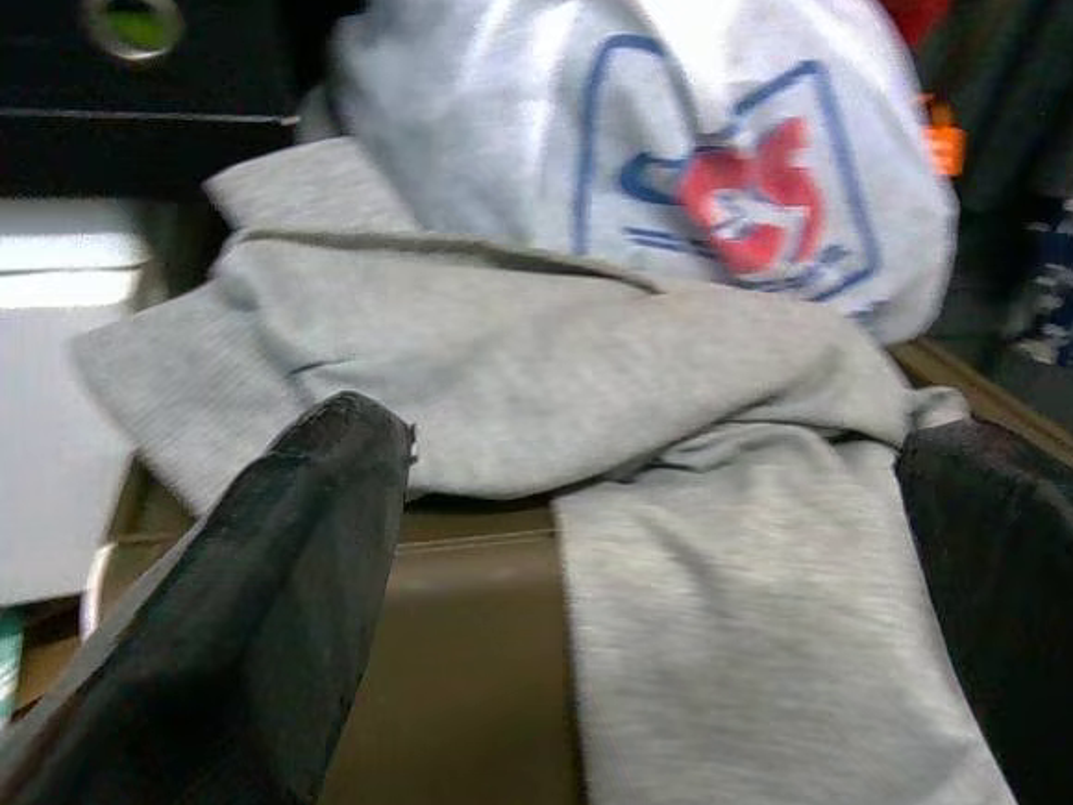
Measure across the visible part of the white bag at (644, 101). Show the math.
Real size ≈ 30.8 cm
Edges: (342, 26), (944, 176)
Size in pixels = sqrt((944 - 342)^2 + (176 - 26)^2) = 620 px
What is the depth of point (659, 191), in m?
0.31
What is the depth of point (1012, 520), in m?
0.08
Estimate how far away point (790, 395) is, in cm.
25.5
